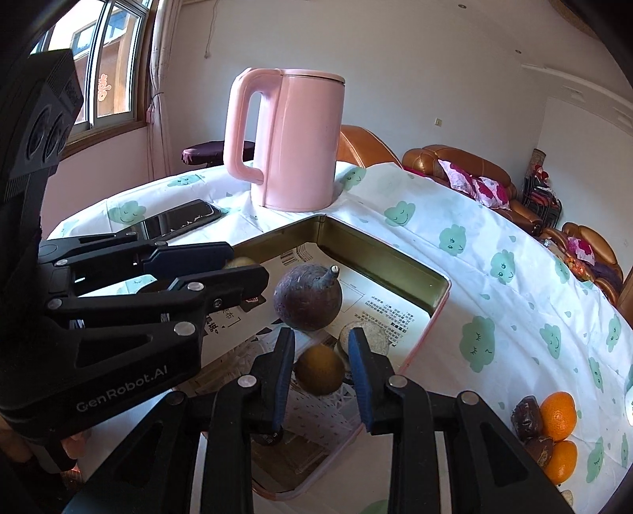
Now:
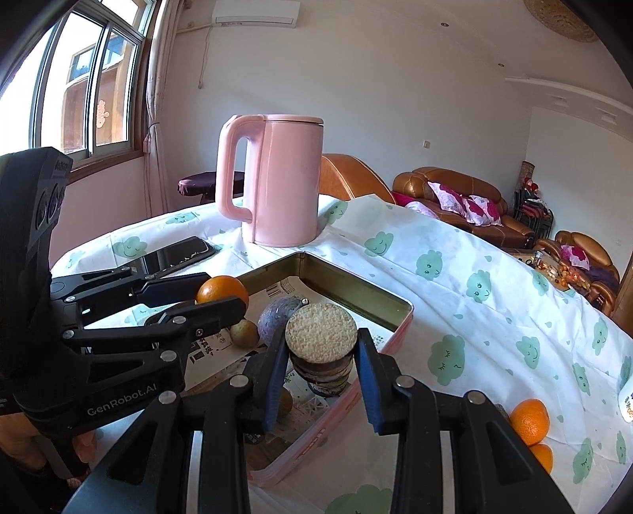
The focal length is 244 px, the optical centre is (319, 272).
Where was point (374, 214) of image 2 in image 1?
[394, 182]
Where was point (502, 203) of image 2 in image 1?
[512, 187]
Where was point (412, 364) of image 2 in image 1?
[445, 346]
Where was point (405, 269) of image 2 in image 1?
[428, 242]
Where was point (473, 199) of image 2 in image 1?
[483, 180]
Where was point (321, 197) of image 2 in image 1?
[337, 161]
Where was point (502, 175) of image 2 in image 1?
[513, 160]
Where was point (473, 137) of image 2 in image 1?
[486, 119]
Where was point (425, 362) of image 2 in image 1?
[457, 345]
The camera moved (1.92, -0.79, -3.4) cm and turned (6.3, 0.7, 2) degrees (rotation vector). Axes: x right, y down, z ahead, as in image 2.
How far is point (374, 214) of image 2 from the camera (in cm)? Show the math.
Same point in image 1: (394, 182)
Lens distortion: too large to triangulate
Depth by eye ≈ 43.9 cm
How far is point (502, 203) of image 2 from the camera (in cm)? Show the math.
Same point in image 1: (512, 187)
Lens distortion: too large to triangulate
Depth by eye ≈ 273.6 cm
